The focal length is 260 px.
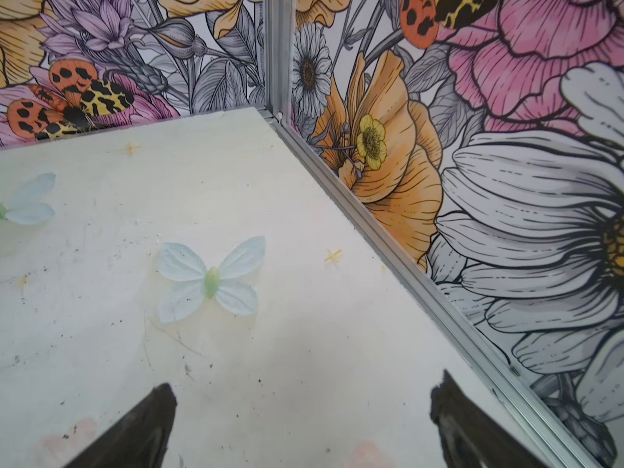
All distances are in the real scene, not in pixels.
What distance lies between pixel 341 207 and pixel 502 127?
0.546ft

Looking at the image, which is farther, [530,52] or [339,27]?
[339,27]

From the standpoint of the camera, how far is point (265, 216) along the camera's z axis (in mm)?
299

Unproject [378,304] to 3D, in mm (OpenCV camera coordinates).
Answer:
(62, 63, 246)

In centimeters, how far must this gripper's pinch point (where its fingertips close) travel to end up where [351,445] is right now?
12.2

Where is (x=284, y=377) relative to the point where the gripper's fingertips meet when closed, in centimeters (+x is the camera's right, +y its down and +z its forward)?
(-1.8, 4.9, 10.5)

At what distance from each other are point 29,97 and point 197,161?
0.228 m

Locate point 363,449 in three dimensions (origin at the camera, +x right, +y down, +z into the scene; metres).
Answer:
(0.035, 0.139, 0.175)

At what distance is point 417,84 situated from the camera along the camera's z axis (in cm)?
27.1

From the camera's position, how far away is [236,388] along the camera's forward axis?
0.189m

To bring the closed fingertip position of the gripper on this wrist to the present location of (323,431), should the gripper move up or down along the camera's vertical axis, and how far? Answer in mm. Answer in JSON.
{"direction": "down", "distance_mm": 75}

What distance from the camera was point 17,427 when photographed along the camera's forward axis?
0.160 metres

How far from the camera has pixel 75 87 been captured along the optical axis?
0.354 meters

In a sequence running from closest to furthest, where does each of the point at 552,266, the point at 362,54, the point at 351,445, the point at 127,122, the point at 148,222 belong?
1. the point at 351,445
2. the point at 552,266
3. the point at 148,222
4. the point at 362,54
5. the point at 127,122

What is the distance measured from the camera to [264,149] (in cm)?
37.7

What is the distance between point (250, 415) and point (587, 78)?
303 millimetres

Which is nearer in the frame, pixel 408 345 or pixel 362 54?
pixel 408 345

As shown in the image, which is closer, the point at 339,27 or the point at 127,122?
the point at 339,27

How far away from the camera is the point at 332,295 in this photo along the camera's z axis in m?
0.246

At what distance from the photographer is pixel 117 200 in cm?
29.0

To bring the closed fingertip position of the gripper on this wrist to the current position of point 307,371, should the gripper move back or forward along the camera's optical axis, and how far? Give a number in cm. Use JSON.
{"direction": "forward", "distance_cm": 11.1}

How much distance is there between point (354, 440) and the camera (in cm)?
17.8

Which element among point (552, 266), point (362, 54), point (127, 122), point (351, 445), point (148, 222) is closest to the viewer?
point (351, 445)

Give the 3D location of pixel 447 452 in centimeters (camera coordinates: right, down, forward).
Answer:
(4.3, 6.6, 8.2)

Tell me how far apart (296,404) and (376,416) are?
0.194 ft

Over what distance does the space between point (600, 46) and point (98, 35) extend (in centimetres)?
49.1

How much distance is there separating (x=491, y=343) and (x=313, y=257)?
21.2 centimetres
